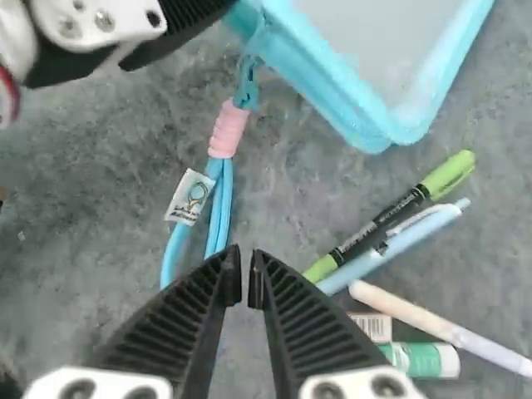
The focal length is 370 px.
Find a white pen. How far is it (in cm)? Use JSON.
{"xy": [431, 323], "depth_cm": 23.8}
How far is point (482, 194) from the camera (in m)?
0.255
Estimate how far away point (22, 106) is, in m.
0.216
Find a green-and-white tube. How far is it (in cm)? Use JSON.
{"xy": [416, 357], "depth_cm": 22.8}
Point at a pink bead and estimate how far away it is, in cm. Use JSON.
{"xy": [228, 128], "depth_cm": 21.5}
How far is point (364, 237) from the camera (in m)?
0.234
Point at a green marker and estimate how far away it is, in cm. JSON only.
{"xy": [391, 218], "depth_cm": 23.7}
